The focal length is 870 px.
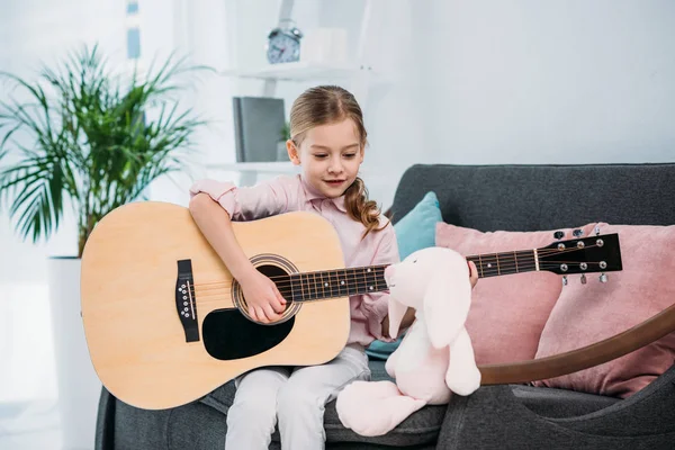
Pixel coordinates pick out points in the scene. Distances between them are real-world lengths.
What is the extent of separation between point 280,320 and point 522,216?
79 cm

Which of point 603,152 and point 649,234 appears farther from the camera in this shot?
point 603,152

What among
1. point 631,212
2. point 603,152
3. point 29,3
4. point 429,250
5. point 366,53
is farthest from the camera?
point 29,3

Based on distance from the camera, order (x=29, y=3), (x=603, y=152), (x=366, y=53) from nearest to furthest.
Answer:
(x=603, y=152) → (x=366, y=53) → (x=29, y=3)

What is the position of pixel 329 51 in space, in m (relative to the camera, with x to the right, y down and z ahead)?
(-0.03, -0.60, 2.99)

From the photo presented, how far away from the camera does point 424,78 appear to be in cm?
302

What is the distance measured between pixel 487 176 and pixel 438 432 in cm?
99

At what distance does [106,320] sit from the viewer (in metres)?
1.87

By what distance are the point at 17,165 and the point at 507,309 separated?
1906 millimetres

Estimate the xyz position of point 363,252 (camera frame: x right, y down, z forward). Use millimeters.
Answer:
(61, 64, 2008)

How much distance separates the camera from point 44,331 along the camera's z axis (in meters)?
3.86

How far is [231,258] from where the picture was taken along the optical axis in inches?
72.7

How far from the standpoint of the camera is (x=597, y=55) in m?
2.47

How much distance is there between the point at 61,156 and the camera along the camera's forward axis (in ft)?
9.52

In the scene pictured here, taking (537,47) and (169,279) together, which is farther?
(537,47)

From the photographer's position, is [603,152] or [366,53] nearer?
[603,152]

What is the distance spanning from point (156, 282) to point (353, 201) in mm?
484

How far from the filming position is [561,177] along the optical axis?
2219 mm

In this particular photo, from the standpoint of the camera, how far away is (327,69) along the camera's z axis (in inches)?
116

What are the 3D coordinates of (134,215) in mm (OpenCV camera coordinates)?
(-451, -21, 1933)

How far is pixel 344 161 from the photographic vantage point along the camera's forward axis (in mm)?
1934

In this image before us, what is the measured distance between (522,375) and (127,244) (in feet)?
2.93

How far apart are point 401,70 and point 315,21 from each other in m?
0.53
